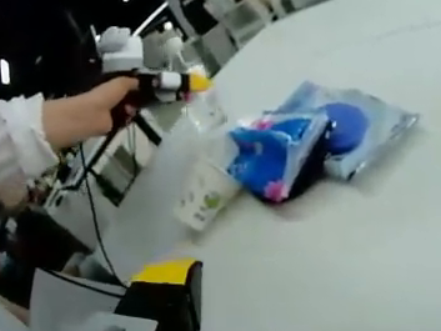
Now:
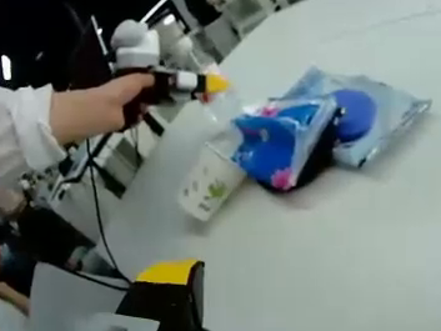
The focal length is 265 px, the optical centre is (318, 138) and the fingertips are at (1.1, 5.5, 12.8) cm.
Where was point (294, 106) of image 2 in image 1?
[287, 120]
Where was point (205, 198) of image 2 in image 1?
[201, 208]
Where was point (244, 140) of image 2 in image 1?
[239, 152]
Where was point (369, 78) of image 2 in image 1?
[361, 91]
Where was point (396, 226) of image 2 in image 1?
[386, 237]
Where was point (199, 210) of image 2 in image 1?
[194, 220]
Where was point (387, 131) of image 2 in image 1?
[377, 145]
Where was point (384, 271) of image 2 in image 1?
[375, 280]
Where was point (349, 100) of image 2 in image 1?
[340, 114]
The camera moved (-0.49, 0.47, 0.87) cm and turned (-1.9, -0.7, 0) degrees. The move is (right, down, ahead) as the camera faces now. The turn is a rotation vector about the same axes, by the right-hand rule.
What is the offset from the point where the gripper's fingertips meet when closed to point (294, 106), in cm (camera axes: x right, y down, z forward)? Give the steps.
In image 1: (287, 120)
Lens distortion: small
Corrected for the turn = (287, 120) rotated by (1.9, 0.7, 0) degrees = (290, 111)
Parallax in y = 111 - 106 = 5 px, too small to triangulate
Estimated depth ≈ 31.5 cm
Right of the camera = (x - centre x) × depth / focal length = (294 - 318) × 31.5 / 265 = -2.9 cm
Down from the camera = (y - centre y) × depth / focal length = (106 - 138) × 31.5 / 265 = -3.8 cm
Offset = (right, down, depth) - fingertips = (-2.9, -3.8, 31.5) - (1.1, 5.5, 12.8) = (-4.0, -9.3, 18.7) cm
Between the fingers? no
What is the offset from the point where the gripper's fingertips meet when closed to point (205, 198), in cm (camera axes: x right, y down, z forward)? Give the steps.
In image 1: (201, 208)
Lens distortion: too large to triangulate
Estimated depth ≈ 28.2 cm
Right of the camera ≈ -13.1 cm
Down from the camera ≈ 6.9 cm
Offset = (right, down, depth) - fingertips = (-13.1, 6.9, 28.2) - (1.1, 5.5, 12.8) = (-14.2, 1.4, 15.4) cm
Between the fingers? no
